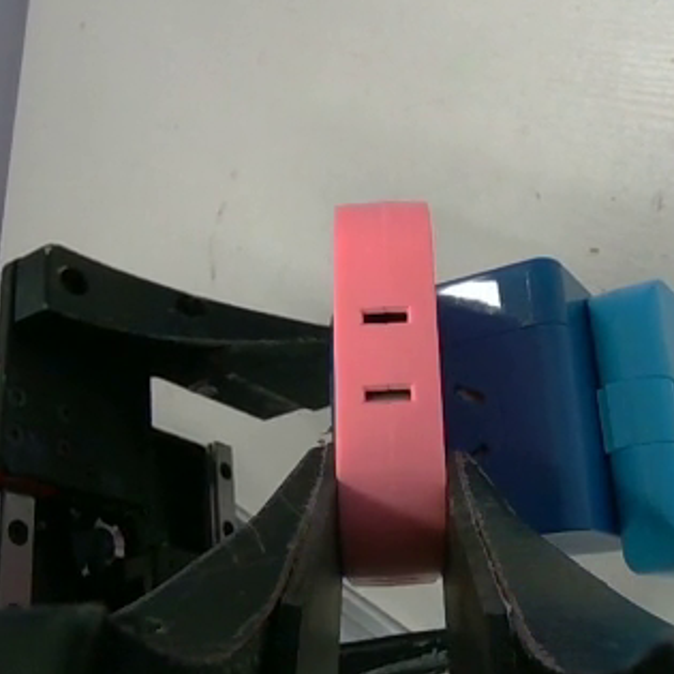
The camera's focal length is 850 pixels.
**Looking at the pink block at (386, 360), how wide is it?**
1.6 centimetres

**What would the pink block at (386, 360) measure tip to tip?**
6.2 centimetres

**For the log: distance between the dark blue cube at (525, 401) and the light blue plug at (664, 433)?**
2.9 centimetres

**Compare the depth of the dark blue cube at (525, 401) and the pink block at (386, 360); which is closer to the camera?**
the pink block

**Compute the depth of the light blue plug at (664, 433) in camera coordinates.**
16.9 centimetres

